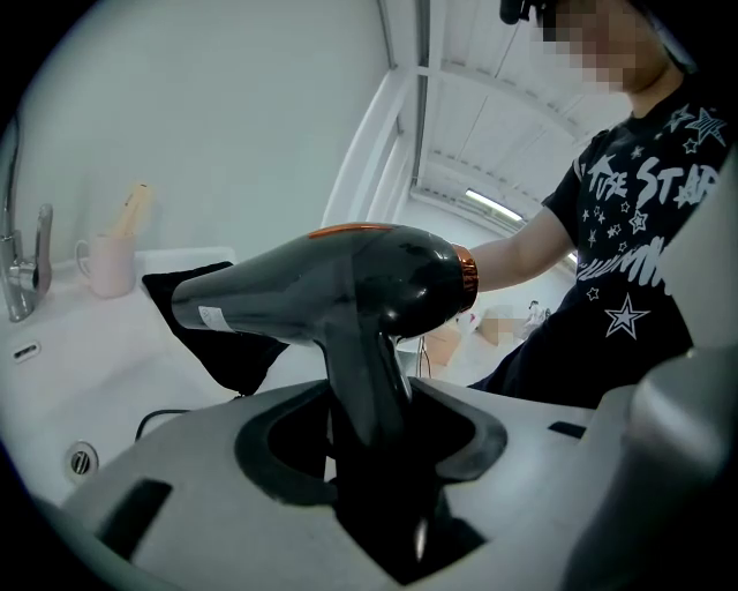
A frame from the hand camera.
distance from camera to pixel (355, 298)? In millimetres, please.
88 millimetres.
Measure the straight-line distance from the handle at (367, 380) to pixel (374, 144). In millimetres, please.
1415 millimetres.
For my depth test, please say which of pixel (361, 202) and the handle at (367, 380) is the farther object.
Pixel (361, 202).
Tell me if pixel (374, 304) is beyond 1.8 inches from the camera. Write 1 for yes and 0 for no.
1
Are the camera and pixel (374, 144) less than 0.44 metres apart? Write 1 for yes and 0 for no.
0
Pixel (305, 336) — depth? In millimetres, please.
100 millimetres.
